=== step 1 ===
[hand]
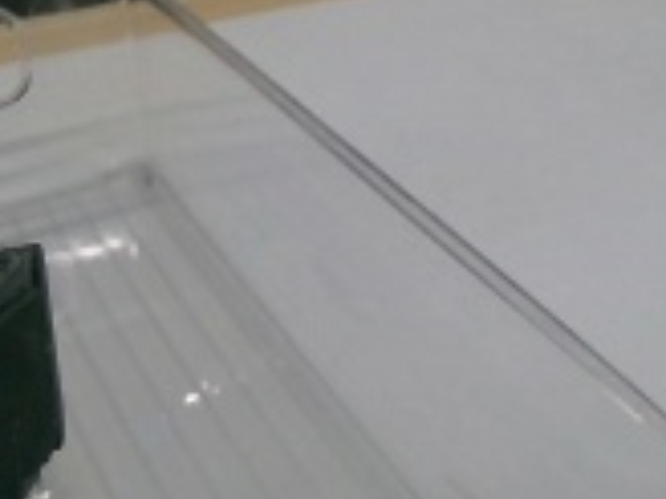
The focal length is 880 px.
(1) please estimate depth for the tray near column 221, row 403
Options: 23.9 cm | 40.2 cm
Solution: 23.9 cm
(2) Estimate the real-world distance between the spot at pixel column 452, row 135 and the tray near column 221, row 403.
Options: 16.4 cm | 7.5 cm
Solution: 16.4 cm
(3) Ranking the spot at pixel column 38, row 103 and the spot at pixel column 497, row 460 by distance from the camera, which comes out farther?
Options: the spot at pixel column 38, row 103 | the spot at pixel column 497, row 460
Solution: the spot at pixel column 38, row 103
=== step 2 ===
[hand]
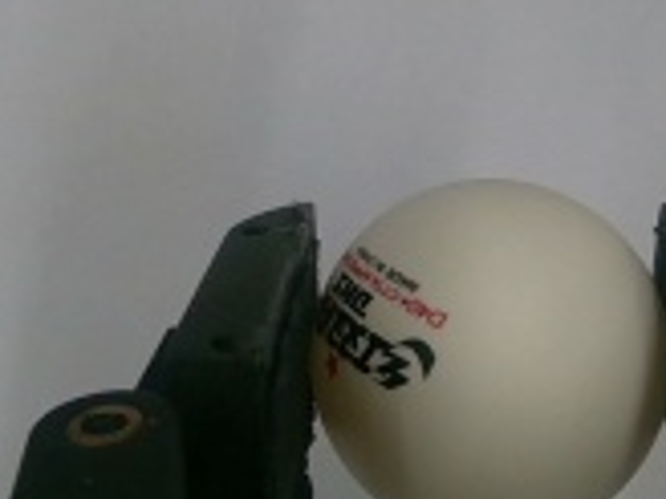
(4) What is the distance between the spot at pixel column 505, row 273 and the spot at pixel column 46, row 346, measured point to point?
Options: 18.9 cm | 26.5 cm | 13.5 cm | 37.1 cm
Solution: 18.9 cm
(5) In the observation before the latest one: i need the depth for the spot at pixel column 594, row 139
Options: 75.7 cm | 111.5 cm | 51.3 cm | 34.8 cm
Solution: 34.8 cm
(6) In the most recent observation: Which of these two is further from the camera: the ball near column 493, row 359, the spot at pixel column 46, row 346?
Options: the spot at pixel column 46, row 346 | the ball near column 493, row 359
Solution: the spot at pixel column 46, row 346
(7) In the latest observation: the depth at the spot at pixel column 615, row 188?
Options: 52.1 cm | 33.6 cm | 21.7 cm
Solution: 21.7 cm
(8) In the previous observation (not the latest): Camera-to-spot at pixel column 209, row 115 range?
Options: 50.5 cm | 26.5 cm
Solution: 26.5 cm
